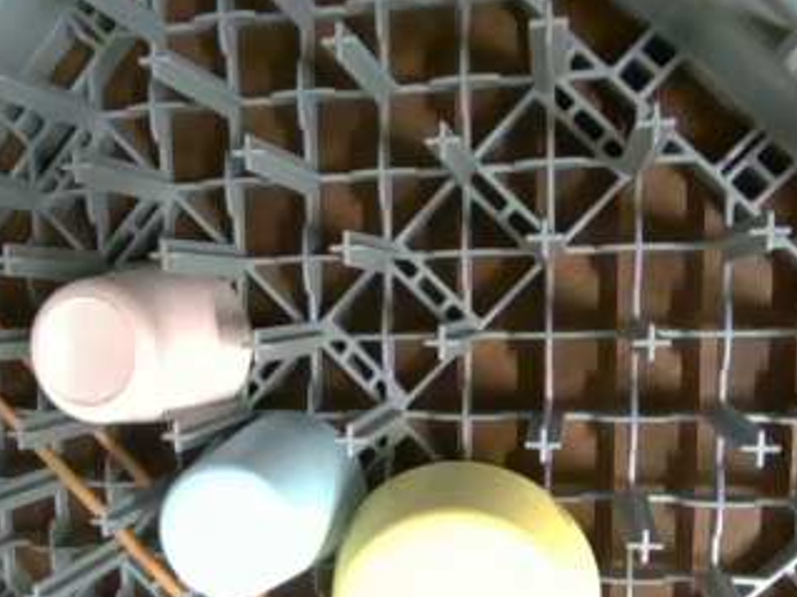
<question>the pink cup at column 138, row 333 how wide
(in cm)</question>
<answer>Around 6.2 centimetres</answer>
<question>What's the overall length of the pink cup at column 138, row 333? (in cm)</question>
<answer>Around 9.3 centimetres</answer>
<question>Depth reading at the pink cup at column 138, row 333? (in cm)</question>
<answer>Around 31.7 centimetres</answer>
